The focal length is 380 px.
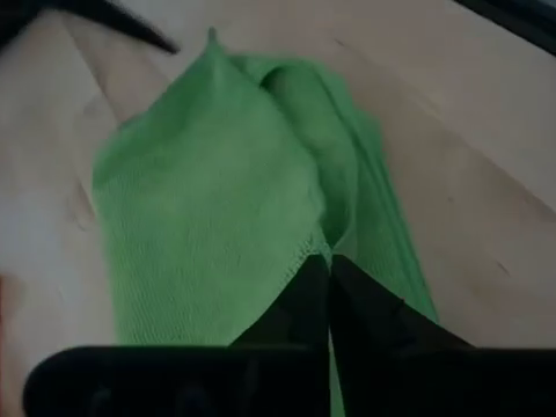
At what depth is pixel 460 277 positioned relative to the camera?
0.481 feet

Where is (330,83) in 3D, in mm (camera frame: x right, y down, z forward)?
(27, -63, 189)

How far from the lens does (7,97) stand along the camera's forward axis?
34.2 centimetres

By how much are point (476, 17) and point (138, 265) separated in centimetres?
21.8

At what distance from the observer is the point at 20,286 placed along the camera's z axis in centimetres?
25.0

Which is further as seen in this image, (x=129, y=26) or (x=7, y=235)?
(x=7, y=235)

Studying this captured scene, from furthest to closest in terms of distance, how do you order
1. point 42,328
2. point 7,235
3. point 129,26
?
point 7,235, point 42,328, point 129,26

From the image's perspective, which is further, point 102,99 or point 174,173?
point 102,99

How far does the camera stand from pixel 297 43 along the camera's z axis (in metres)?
0.229

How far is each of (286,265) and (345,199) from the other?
3.9 centimetres

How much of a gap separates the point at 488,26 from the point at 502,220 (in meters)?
0.103

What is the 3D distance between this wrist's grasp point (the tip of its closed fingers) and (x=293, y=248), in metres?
0.058

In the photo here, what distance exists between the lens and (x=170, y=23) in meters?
0.287

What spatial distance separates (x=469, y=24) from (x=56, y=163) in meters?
0.283

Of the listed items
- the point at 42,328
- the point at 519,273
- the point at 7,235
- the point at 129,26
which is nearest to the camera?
the point at 519,273

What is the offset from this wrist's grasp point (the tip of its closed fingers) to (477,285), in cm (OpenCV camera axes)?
(6.3, 1.0, 3.5)

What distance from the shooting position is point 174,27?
28.4 cm

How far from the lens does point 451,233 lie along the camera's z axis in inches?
6.07

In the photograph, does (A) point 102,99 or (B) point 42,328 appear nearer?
(B) point 42,328

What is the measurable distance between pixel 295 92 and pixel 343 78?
32 mm

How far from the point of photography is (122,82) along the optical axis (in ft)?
0.931

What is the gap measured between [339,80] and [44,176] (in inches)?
8.83

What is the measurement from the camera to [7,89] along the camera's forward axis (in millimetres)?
347

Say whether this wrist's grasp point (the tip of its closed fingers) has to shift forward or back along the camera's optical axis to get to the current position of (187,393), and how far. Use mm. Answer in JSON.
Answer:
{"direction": "back", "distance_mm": 73}

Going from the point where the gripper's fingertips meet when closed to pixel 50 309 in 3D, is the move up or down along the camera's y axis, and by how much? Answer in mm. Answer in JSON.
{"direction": "down", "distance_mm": 41}

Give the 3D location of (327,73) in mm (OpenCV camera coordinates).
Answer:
(25, -69, 192)

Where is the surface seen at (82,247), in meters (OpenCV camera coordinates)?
(-0.121, 0.024, 0.239)
